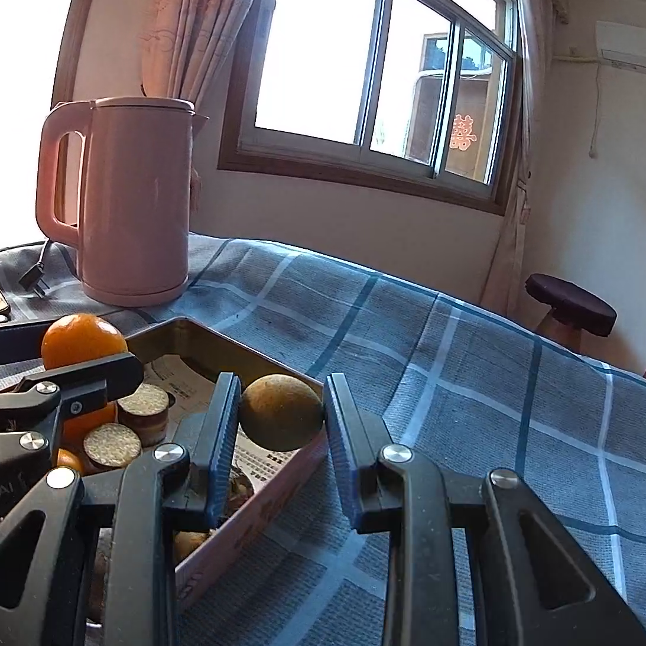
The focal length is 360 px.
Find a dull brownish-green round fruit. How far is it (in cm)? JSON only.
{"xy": [279, 412], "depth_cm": 10.8}
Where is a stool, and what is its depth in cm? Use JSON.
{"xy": [574, 312], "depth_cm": 140.1}
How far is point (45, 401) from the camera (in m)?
0.09
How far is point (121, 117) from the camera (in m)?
0.31
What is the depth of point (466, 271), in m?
1.98
